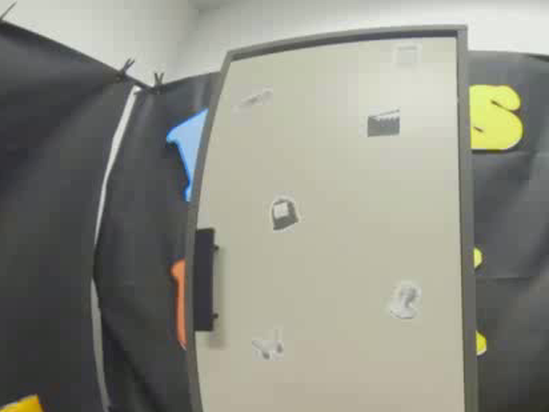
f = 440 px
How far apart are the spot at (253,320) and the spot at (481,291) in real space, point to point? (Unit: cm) 66.2
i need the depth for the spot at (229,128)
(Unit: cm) 66.5
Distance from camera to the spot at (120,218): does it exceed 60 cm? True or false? True
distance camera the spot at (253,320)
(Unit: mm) 547
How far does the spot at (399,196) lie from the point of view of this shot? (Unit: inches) 20.5
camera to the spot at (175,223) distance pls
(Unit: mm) 1249
